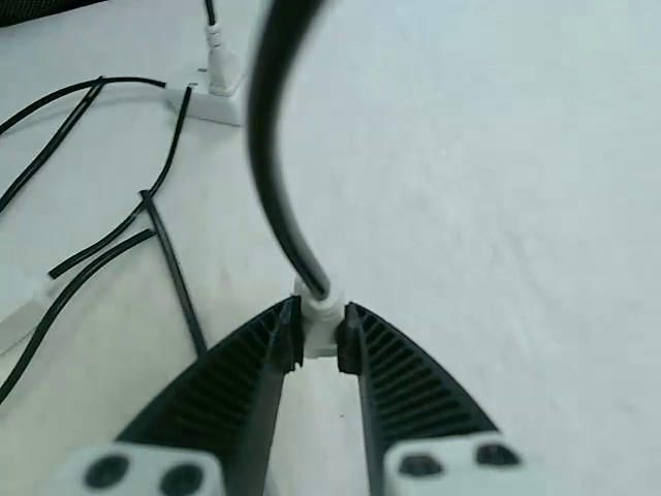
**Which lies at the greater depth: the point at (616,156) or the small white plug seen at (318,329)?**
point at (616,156)

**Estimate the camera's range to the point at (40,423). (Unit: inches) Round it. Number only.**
8

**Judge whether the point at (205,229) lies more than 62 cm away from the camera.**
No

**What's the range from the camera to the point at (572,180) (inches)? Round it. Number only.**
9

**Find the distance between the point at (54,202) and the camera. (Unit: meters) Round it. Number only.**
0.27

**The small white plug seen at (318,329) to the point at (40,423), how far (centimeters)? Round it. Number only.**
16

